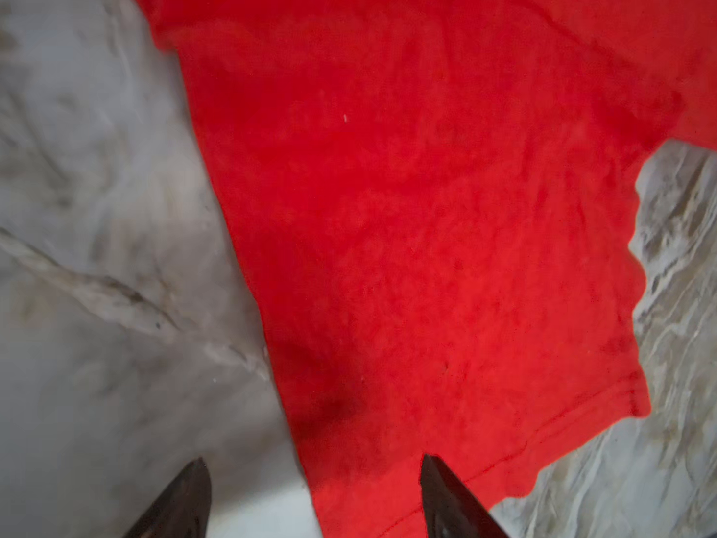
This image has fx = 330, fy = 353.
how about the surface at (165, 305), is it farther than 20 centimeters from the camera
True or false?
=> False.
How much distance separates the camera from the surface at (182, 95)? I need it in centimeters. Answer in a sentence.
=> The depth of the surface at (182, 95) is 9.0 centimeters.
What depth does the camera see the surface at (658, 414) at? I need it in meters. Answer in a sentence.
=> Along the camera's viewing axis, the surface at (658, 414) is 0.200 meters out.
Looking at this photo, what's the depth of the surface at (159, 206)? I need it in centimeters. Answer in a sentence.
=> In this image, the depth of the surface at (159, 206) is roughly 8.9 centimeters.
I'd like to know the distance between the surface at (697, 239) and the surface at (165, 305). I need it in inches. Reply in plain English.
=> Straight-line distance, the surface at (697, 239) to the surface at (165, 305): 10.4 inches.
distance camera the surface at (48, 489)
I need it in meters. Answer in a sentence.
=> The surface at (48, 489) lies at roughly 0.079 meters from the camera.
